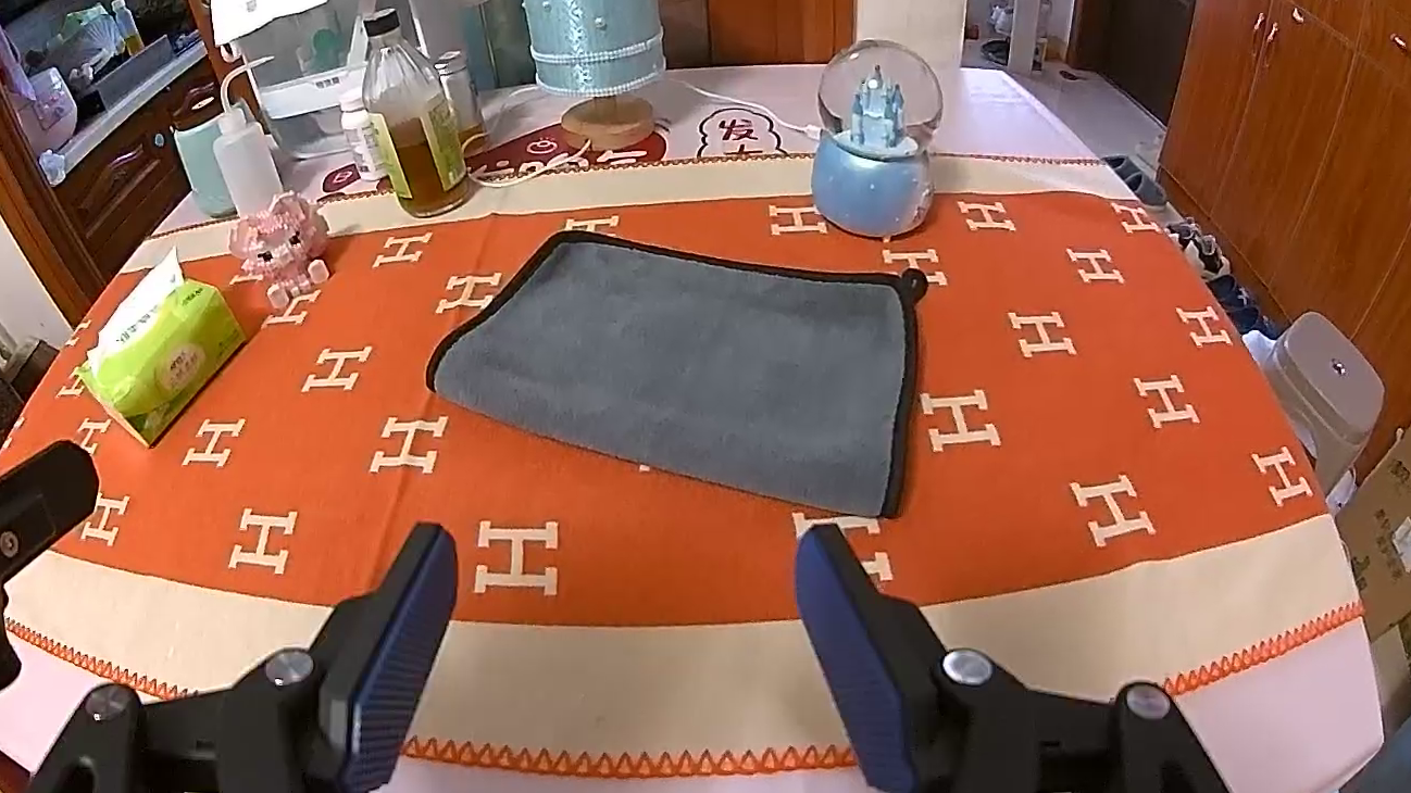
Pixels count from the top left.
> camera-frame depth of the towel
0.425 metres
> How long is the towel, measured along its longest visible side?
0.301 metres
